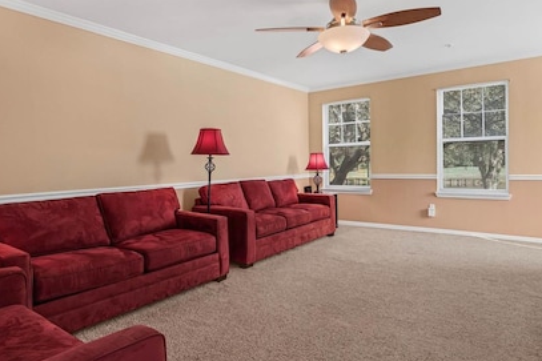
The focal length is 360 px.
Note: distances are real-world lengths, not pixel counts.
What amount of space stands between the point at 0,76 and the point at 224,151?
6.66 feet

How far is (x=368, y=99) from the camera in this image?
5870 mm

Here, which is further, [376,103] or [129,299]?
[376,103]

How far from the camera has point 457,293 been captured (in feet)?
9.71

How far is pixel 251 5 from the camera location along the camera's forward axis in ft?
10.0

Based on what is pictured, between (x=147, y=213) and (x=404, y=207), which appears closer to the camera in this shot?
(x=147, y=213)

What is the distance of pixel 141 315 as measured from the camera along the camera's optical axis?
2.68 meters

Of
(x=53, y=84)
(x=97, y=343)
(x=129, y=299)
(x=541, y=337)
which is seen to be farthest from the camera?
(x=53, y=84)

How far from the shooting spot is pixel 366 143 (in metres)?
5.99

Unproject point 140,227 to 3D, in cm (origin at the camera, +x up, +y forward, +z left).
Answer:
(-42, 332, 120)

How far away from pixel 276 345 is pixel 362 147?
4453 mm

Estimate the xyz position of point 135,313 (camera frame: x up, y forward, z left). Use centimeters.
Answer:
(-99, 271, 101)

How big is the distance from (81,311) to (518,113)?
5294 millimetres

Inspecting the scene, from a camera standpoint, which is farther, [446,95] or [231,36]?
[446,95]

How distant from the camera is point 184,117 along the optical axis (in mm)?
4332

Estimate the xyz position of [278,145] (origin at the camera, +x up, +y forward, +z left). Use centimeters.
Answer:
(58, 588, -13)

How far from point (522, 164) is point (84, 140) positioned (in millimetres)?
5200

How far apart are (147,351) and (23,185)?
2633 mm

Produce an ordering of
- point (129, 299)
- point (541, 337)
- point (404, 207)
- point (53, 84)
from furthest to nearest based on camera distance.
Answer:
point (404, 207) → point (53, 84) → point (129, 299) → point (541, 337)

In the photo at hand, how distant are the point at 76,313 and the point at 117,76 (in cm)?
233

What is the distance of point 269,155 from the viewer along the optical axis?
18.6 feet

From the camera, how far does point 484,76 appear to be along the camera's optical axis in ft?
15.9

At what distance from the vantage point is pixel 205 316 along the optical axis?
263 cm
